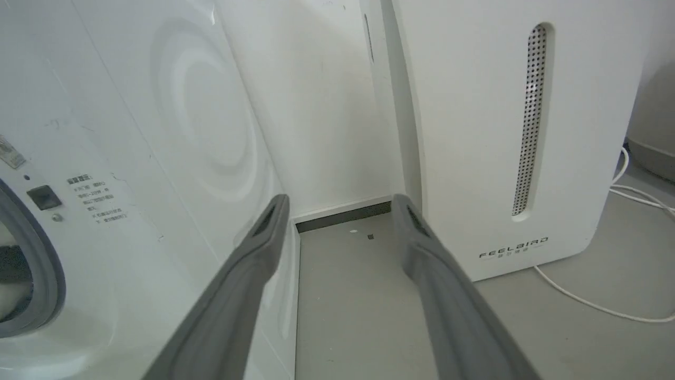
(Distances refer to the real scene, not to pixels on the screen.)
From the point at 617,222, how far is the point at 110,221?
996 millimetres

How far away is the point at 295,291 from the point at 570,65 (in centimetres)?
67.6

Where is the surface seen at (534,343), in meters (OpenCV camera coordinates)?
(0.362, 0.283, 0.455)

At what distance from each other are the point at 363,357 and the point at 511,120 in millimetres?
501

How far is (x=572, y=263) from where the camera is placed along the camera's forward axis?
0.563 meters

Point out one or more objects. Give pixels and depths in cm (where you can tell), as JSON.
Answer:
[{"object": "white cable", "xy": [596, 309]}, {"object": "white FEELBIRD appliance", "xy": [500, 131], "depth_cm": 38.4}]

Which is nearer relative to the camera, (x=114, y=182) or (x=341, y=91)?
(x=114, y=182)

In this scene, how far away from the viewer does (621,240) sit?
1.889 feet

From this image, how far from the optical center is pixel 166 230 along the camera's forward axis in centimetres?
24.9

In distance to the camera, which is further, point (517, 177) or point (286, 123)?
point (286, 123)

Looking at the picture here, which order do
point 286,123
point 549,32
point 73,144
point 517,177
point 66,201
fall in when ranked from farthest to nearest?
point 286,123, point 517,177, point 549,32, point 66,201, point 73,144

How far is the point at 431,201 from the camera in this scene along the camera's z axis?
0.441 m

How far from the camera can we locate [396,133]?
44.5cm

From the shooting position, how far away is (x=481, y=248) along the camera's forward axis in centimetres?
51.5

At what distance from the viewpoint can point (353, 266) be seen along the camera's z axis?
72.0 centimetres

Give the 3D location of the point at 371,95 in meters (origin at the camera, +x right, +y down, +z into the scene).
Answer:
(0.096, -0.248, 0.694)

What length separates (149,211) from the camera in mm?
234

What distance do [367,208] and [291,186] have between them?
257mm
